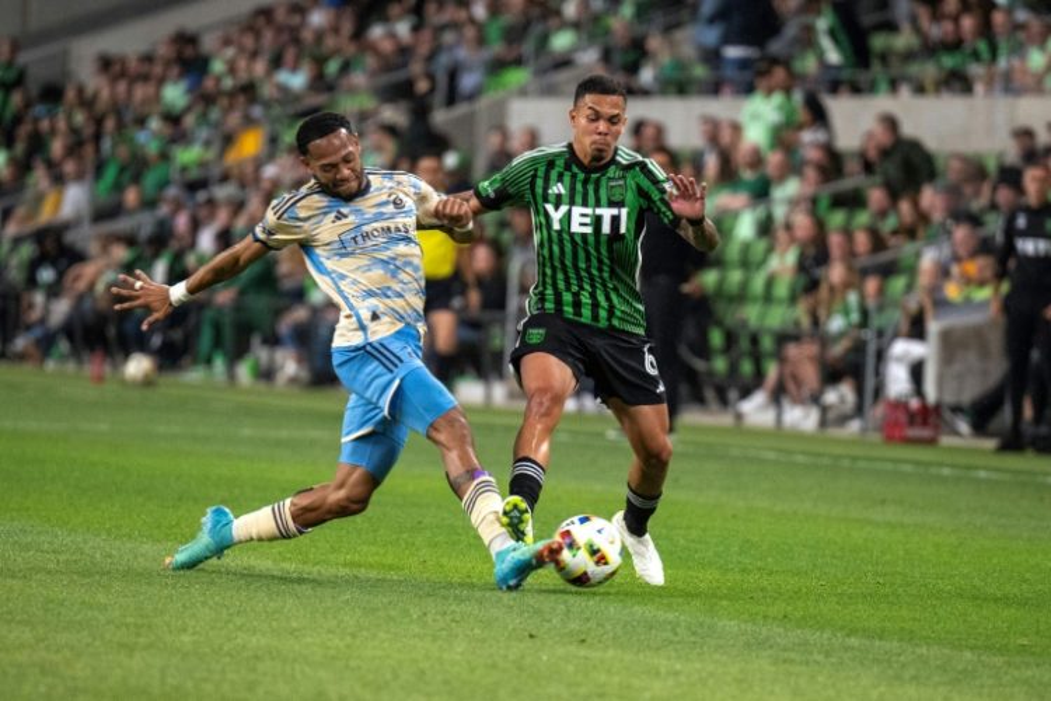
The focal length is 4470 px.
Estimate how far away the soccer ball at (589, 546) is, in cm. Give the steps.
Edges: (588, 514), (588, 587)
True span ~ 28.4 cm
Apparent span = 587 - 514 = 73 px
Depth = focal length * true span / apparent span = 4470 * 28.4 / 73 = 1739.0 cm
